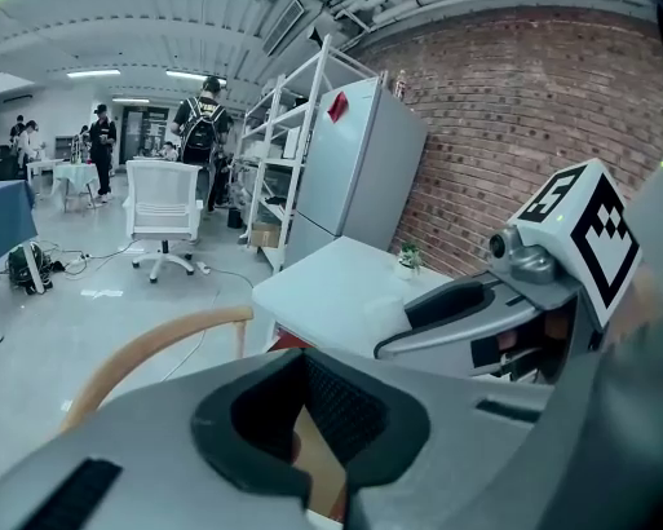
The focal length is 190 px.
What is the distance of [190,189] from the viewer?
40.14 inches

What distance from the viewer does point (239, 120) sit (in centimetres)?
450.2

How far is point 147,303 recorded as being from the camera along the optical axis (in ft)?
3.085

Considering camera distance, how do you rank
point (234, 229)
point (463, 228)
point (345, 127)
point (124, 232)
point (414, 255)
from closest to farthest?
point (414, 255) < point (345, 127) < point (463, 228) < point (124, 232) < point (234, 229)

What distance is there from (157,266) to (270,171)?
176.7cm

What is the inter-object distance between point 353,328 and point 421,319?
0.182 metres

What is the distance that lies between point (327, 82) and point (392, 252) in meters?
1.355

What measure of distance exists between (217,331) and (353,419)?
1.192m

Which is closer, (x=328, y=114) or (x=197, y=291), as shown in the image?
(x=328, y=114)

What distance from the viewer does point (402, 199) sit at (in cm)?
127.7

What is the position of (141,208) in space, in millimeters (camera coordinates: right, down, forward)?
(-1212, -355, 876)

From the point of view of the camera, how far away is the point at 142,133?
122.61 inches

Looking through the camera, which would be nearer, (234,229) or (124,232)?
(124,232)

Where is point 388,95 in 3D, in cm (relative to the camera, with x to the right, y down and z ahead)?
(32.9, -87.4, 81.2)

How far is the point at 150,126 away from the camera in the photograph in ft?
10.372

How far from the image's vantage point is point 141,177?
0.770 metres

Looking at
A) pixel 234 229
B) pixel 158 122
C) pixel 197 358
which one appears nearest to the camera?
pixel 197 358

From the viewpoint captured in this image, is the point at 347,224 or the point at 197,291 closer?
the point at 347,224

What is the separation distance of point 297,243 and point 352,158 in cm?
69.9

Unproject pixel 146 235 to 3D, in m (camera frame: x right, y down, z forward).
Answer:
(-1.209, -0.180, 0.940)

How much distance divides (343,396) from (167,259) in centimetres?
176.1

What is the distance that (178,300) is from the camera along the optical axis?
1.081 meters

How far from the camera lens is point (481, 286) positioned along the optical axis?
5.59 inches
